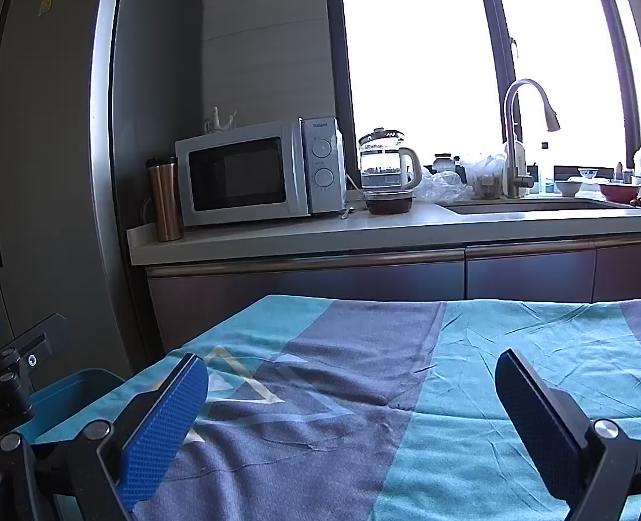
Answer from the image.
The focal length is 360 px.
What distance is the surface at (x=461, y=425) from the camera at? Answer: about 245 millimetres
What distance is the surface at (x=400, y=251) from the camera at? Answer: about 702 millimetres
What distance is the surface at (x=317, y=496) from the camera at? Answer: about 197 millimetres
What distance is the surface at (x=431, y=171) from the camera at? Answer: about 1195 millimetres
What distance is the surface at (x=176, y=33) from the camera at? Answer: about 957 millimetres
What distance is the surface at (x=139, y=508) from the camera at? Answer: about 180 millimetres
